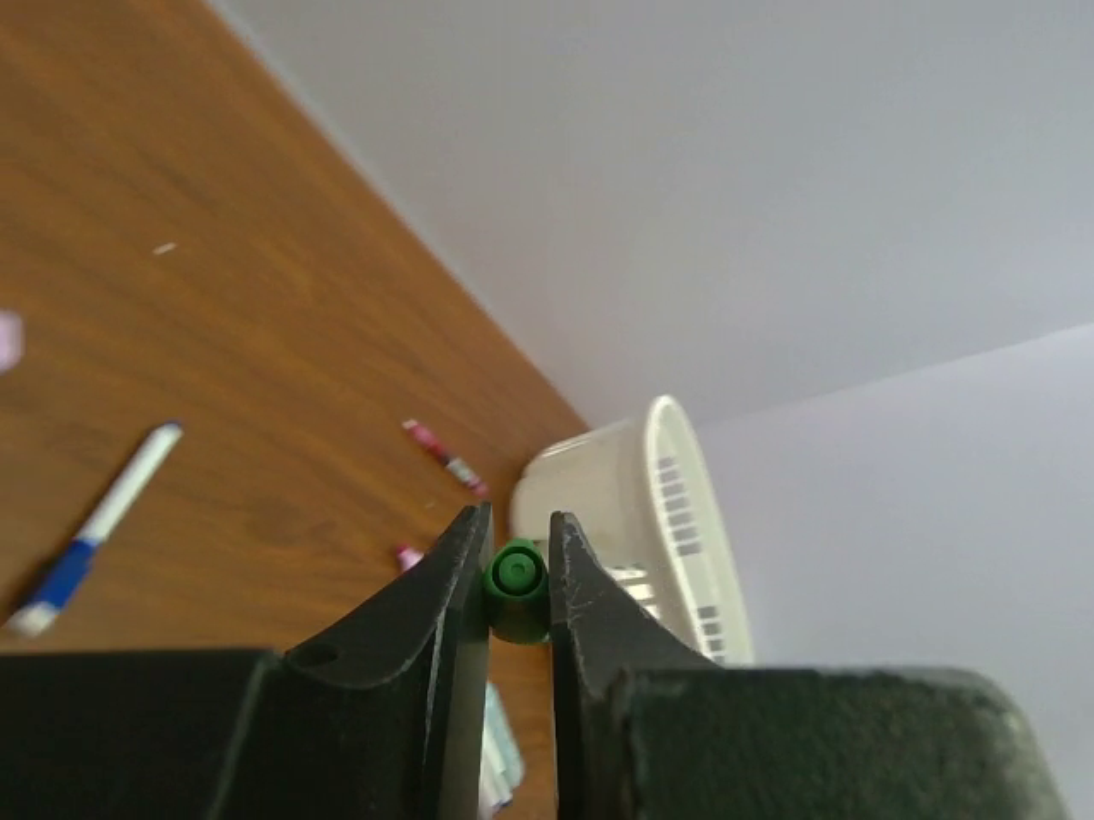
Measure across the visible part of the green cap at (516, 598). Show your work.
True span ≈ 2.0 cm
Edge pixels: (513, 540), (519, 643)
Apparent span = √((519 - 513)² + (643 - 540)²) = 103 px
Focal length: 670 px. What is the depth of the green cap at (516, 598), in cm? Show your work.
Depth = focal length × true span / apparent span = 670 × 2.0 / 103 = 13.0 cm
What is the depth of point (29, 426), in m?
0.270
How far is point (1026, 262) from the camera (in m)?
0.752
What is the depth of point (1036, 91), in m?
0.561
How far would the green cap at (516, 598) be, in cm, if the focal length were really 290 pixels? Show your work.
Depth = focal length × true span / apparent span = 290 × 2.0 / 103 = 5.6 cm
